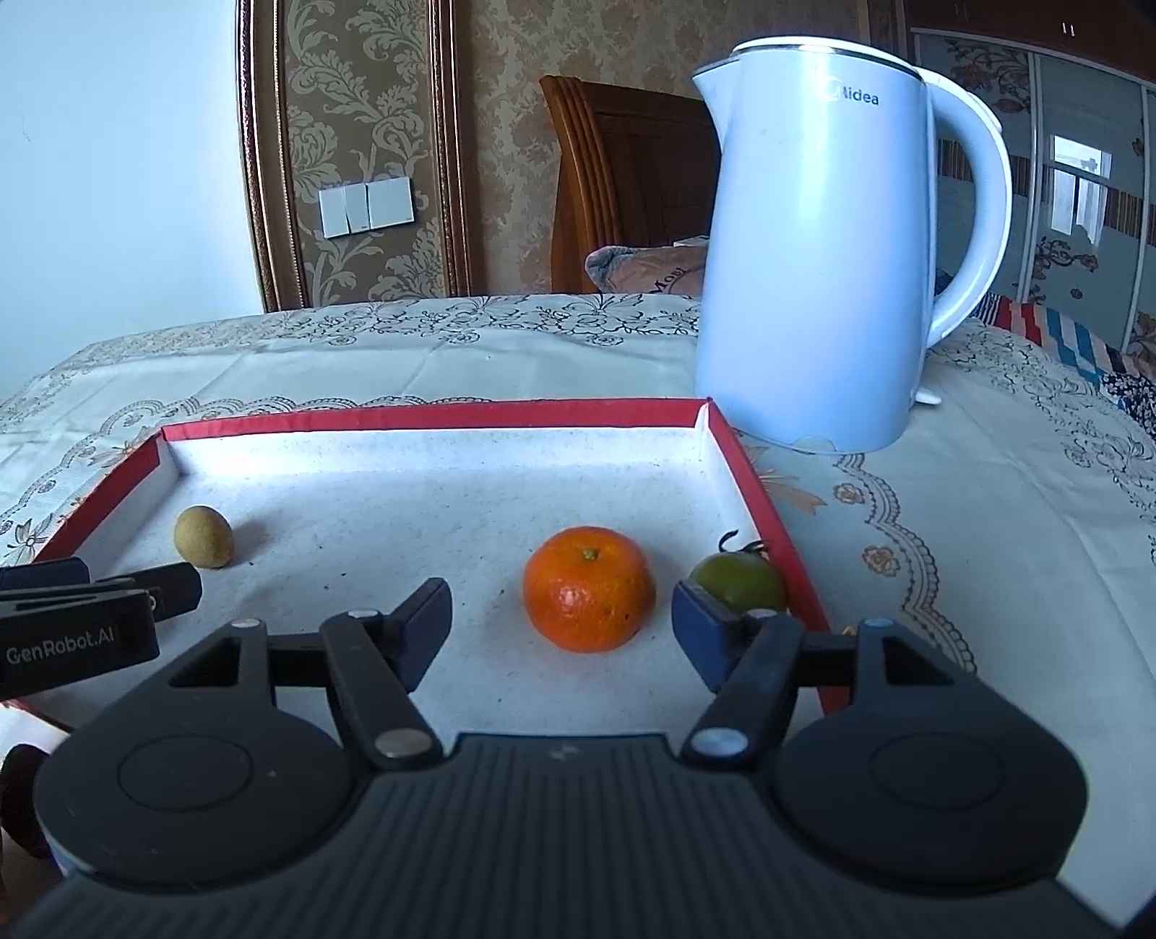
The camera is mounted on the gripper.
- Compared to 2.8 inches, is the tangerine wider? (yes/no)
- no
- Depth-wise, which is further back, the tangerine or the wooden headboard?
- the wooden headboard
